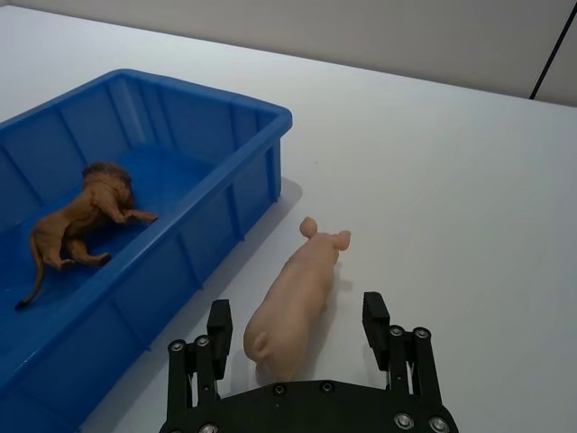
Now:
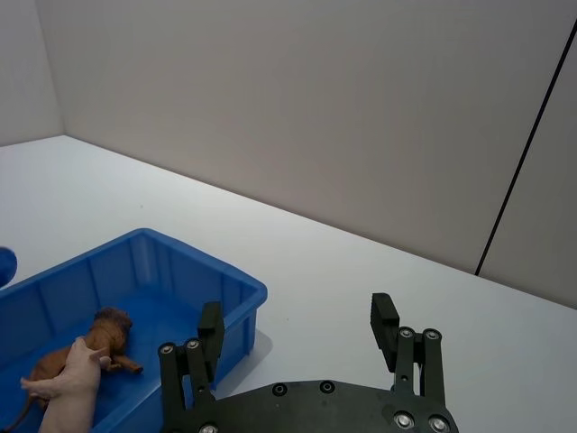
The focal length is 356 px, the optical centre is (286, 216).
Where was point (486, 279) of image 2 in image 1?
[544, 102]
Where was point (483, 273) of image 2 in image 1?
[541, 96]
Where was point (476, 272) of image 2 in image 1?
[531, 96]
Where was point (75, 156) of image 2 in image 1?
[29, 25]
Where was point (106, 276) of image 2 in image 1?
[87, 131]
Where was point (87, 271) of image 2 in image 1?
[60, 123]
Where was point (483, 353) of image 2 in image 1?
[553, 176]
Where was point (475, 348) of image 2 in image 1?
[543, 172]
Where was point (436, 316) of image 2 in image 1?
[491, 144]
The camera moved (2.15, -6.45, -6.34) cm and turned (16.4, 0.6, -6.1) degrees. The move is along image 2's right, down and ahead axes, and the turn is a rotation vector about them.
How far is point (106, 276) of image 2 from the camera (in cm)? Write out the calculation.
In image 1: (87, 131)
Lens distortion: small
Without the rotation = (87, 131) rotated by (-16.4, -0.6, 6.1) degrees = (94, 214)
Parallax in y = 214 − 276 = -62 px
Pixels from centre = 214 − 216 = -2 px
Depth = (focal length × move down − pixels from centre × move ahead) / parallax = (356 × (-6.45) − (-2) × (-6.34)) / (-62) = (-2296.2 − 12.68) / (-62) = -2308.88 / (-62) = 37.2 cm
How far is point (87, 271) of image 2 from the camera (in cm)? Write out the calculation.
In image 1: (60, 123)
Lens distortion: small
Without the rotation = (60, 123) rotated by (-16.4, -0.6, 6.1) degrees = (70, 204)
Parallax in y = 204 − 271 = -67 px
Pixels from centre = 204 − 216 = -12 px
Depth = (focal length × move down − pixels from centre × move ahead) / parallax = (356 × (-6.45) − (-12) × (-6.34)) / (-67) = (-2296.2 − 76.08) / (-67) = -2372.28 / (-67) = 35.4 cm
